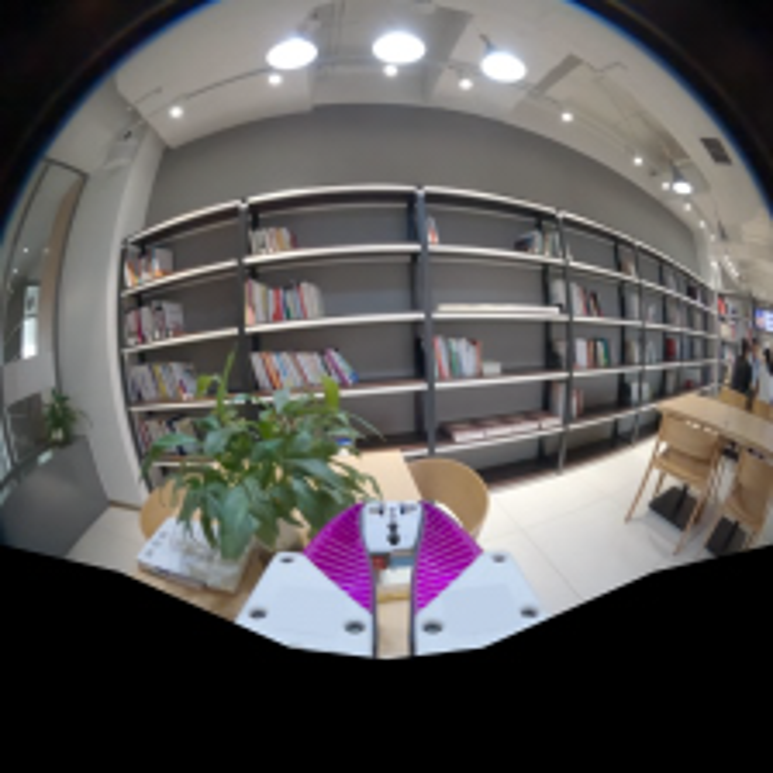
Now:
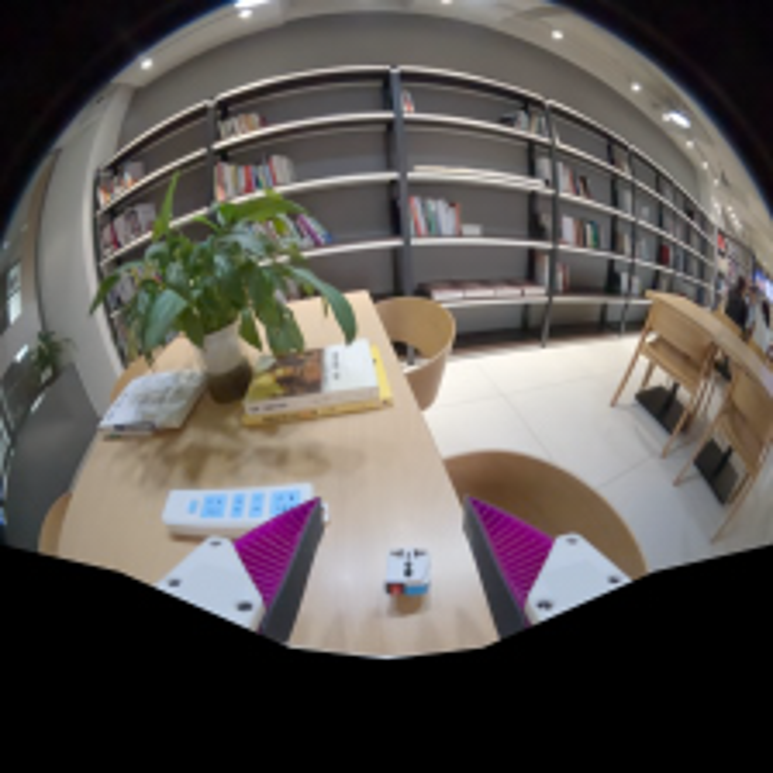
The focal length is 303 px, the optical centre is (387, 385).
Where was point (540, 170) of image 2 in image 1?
[554, 295]
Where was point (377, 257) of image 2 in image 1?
[401, 399]
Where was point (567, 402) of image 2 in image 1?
[584, 527]
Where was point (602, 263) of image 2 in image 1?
[613, 379]
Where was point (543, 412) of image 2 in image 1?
[561, 541]
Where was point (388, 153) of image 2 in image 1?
[412, 287]
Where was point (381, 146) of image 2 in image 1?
[406, 279]
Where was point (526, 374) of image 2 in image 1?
[544, 505]
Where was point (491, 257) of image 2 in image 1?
[509, 391]
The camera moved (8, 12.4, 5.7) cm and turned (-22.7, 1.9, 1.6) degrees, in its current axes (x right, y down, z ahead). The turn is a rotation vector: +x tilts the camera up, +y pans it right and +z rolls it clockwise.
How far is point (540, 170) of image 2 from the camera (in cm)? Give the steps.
In image 1: (554, 295)
Lens distortion: too large to triangulate
Estimated depth ≈ 154.6 cm
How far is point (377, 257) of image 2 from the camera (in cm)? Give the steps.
In image 1: (401, 399)
Lens distortion: too large to triangulate
Estimated depth ≈ 188.0 cm
